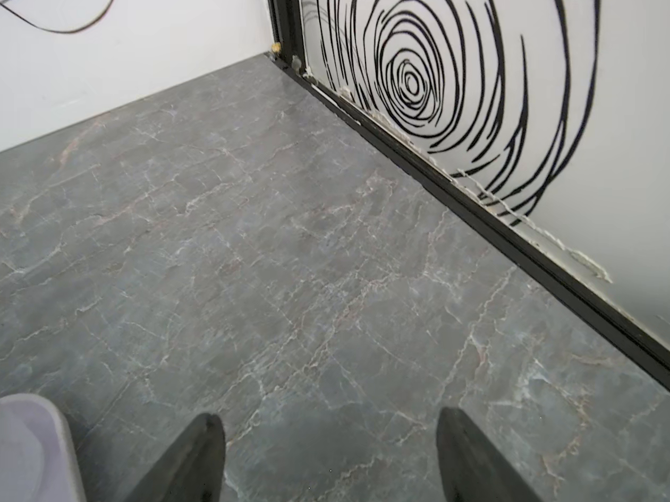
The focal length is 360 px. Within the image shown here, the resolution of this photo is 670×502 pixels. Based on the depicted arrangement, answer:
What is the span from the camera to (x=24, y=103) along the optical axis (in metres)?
0.35

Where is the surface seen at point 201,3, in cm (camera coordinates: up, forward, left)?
(26.1, 37.9, 15.0)

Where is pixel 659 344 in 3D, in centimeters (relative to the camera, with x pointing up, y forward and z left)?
(-5.4, 23.6, -20.6)

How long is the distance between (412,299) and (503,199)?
13.8 cm

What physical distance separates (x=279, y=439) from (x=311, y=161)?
192mm

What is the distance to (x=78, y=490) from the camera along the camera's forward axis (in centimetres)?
16.1

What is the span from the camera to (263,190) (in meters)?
0.28

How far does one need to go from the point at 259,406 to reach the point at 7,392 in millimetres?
141

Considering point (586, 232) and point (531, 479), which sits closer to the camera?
point (531, 479)

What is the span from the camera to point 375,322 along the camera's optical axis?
208 millimetres

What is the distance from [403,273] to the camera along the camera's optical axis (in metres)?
0.23

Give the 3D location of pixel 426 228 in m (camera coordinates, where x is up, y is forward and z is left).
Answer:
(0.015, 0.244, -0.062)

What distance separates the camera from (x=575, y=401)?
0.18 meters

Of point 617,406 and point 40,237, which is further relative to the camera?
point 40,237

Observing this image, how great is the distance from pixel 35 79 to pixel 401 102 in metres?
0.37

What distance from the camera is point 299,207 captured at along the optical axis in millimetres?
263

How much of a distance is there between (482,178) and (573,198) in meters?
0.07

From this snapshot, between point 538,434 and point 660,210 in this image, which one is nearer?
point 538,434

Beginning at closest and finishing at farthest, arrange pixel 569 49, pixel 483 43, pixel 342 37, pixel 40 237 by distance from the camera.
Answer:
pixel 569 49 < pixel 483 43 < pixel 40 237 < pixel 342 37

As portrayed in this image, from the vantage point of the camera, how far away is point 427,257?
9.07 inches

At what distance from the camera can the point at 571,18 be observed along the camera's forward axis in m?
0.19

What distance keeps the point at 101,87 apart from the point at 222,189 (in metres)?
0.23

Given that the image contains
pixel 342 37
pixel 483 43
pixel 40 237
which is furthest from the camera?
pixel 342 37
